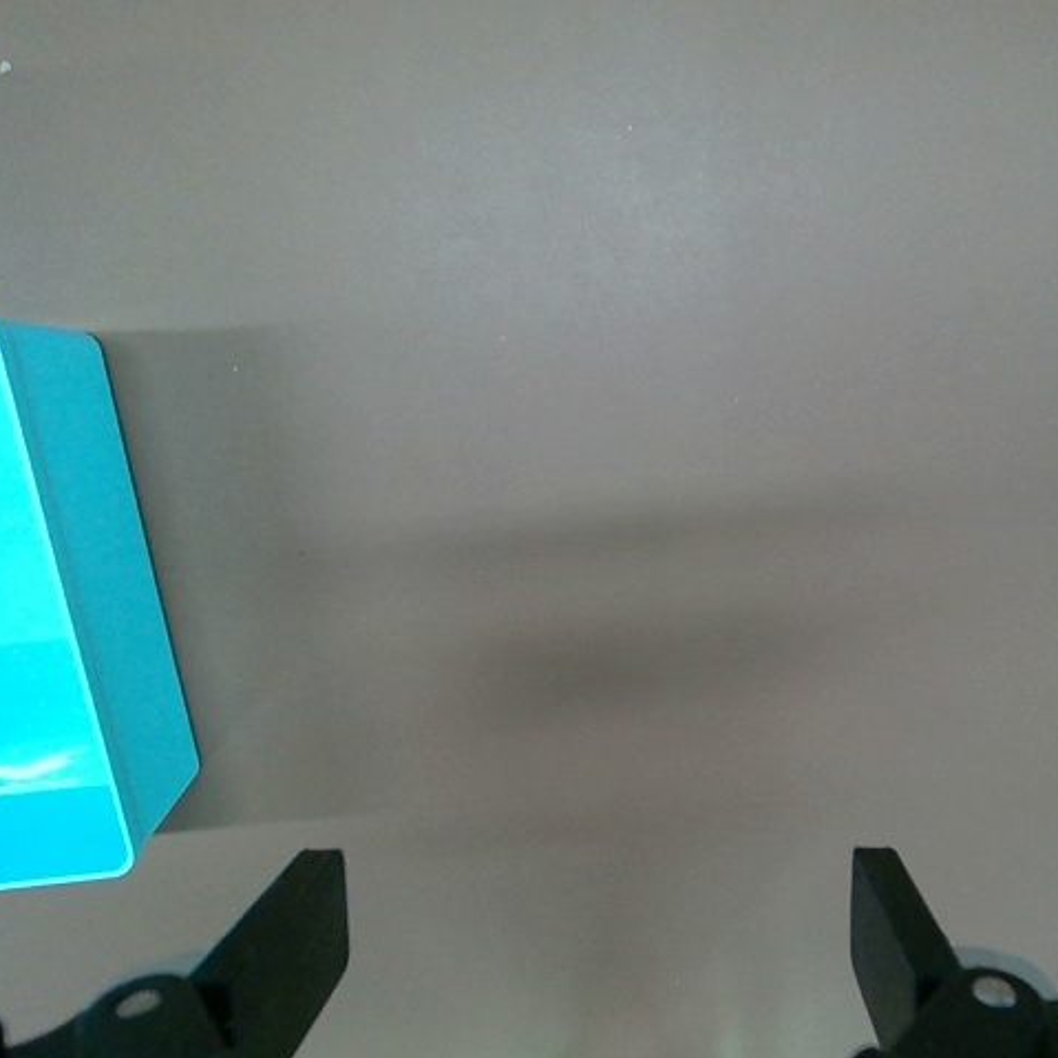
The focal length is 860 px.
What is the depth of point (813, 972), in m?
0.644
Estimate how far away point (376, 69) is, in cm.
49.2
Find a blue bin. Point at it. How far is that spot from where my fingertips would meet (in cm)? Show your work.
Where the fingertips would meet: at (602, 863), depth: about 16.4 cm
Blue bin: at (67, 734), depth: about 57.7 cm
Ahead = object depth - fingertip depth = 57.7 - 16.4 = 41.3 cm
Right of the fingertips: about -39.0 cm
Down from the fingertips: about 7.0 cm
Distance = sqrt(ahead^2 + right^2 + down^2) = sqrt(41.3^2 + (-39.0)^2 + 7.0^2) = 57.2 cm
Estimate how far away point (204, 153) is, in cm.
50.0
